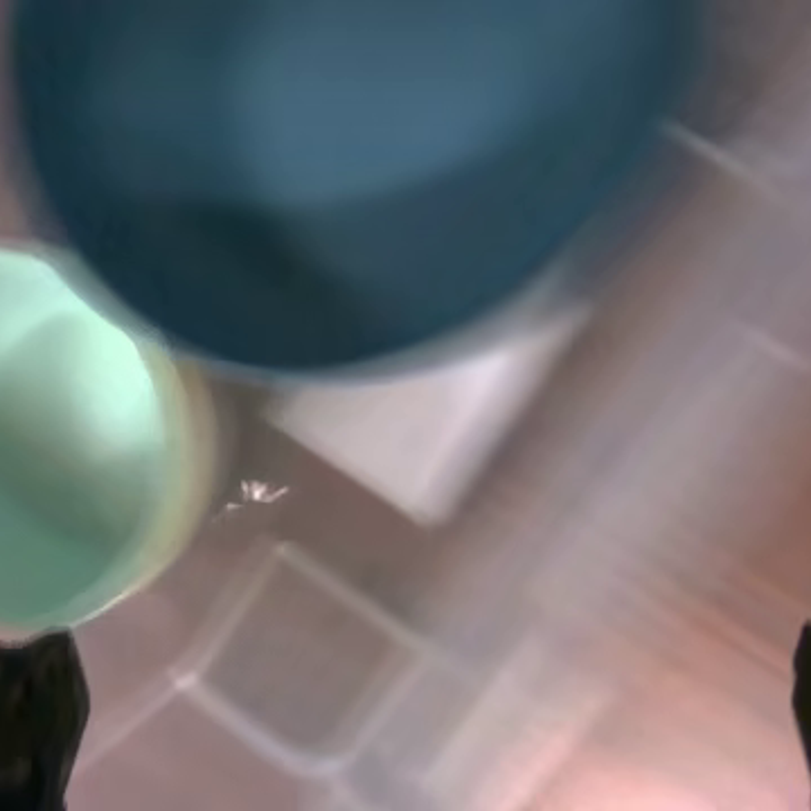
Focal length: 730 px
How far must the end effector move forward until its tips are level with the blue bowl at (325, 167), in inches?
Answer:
Something like 6.9 in.
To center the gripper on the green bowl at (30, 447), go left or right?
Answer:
Left for the green bowl at (30, 447).
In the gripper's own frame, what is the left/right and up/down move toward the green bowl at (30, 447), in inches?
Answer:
It's 5.8 in to the left and 2.2 in down in the gripper's frame.
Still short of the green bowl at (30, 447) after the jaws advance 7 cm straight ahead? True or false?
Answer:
True
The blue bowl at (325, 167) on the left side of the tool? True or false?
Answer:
True
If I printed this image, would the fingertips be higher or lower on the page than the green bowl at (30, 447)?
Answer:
In the image, the fingertips appear lower than the green bowl at (30, 447).
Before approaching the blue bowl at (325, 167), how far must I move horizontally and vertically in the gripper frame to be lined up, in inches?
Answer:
The alignment correction needed for the blue bowl at (325, 167) in the end effector's frame is 1.3 in to the left and 1.7 in up.
